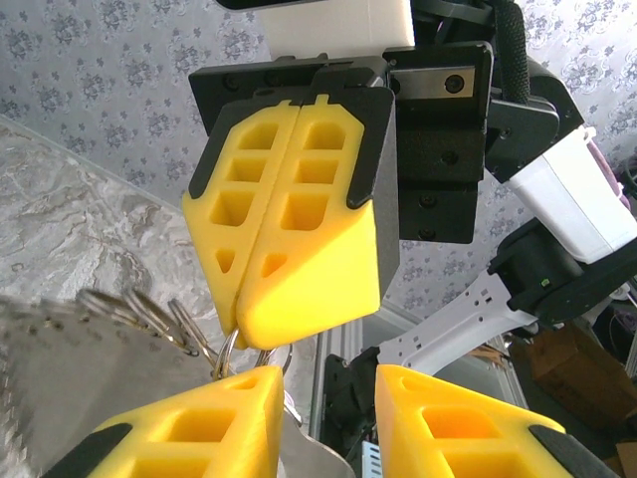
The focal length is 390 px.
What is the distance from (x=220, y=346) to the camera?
571 mm

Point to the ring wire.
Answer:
(231, 345)

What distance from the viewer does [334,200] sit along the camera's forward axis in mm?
92

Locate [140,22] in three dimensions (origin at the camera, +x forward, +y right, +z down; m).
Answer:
(0.587, -0.278, -0.330)

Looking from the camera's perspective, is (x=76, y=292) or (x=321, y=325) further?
(x=76, y=292)

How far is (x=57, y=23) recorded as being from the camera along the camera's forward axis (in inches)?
23.41

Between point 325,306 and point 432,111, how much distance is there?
0.261 feet

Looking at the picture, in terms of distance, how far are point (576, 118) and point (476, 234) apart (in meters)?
0.585

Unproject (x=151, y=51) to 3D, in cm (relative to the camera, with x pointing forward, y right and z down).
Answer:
(61.2, -27.1, -29.8)

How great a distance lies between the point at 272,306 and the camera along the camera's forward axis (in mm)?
85

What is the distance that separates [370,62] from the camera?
0.395ft

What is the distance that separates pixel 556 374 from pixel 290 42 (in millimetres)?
3084

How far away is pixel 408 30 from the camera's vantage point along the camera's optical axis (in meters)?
0.130

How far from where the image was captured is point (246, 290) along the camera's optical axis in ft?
0.278

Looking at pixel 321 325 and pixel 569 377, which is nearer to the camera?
pixel 321 325

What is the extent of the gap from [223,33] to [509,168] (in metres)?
0.509

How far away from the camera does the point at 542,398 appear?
2.663m

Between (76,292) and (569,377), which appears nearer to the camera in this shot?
(76,292)
